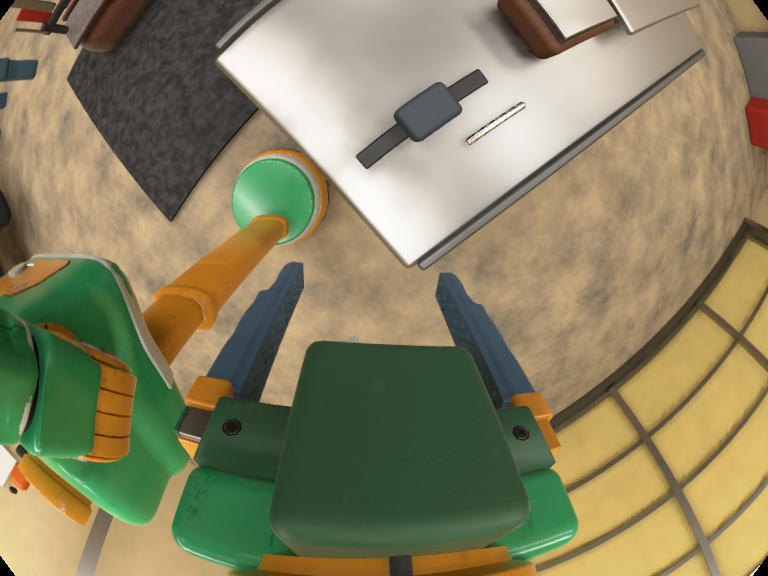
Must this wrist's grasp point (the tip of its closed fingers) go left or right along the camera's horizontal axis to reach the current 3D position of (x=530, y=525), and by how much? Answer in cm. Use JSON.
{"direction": "right", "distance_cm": 3.5}

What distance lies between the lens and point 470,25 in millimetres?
315

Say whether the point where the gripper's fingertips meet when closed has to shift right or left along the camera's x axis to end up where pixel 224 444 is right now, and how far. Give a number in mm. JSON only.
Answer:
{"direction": "left", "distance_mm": 26}

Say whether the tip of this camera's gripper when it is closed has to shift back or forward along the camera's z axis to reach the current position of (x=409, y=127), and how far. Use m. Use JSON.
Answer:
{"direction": "forward", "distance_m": 0.183}

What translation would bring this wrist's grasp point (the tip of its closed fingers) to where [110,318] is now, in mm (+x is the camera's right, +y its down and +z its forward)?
(-260, 35, 14)

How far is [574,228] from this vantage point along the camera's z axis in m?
1.297

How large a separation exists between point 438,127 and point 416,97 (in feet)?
0.178

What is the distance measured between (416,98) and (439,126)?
0.053 metres

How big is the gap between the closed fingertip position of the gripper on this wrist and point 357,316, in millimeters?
1334

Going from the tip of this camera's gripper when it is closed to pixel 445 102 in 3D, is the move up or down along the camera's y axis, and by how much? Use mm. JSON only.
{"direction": "up", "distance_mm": 257}

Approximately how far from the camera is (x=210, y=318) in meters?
0.488

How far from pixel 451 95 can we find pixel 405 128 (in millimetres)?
85

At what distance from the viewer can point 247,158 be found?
1079 millimetres

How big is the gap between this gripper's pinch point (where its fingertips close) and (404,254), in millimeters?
349

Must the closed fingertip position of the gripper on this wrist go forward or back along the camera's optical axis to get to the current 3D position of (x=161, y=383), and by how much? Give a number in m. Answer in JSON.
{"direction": "forward", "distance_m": 0.077}

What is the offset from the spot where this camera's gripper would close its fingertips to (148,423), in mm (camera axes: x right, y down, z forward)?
(-253, 155, 41)

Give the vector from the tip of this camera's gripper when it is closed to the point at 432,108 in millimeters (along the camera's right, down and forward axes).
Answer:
(76, -247, 169)

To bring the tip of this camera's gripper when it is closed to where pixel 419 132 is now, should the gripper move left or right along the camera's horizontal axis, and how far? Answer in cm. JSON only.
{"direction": "right", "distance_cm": 5.8}

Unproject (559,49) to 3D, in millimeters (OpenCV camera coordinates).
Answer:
(284, -385, 275)

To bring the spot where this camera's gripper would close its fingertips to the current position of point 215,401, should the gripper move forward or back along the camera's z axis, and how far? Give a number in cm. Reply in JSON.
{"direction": "back", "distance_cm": 10.5}
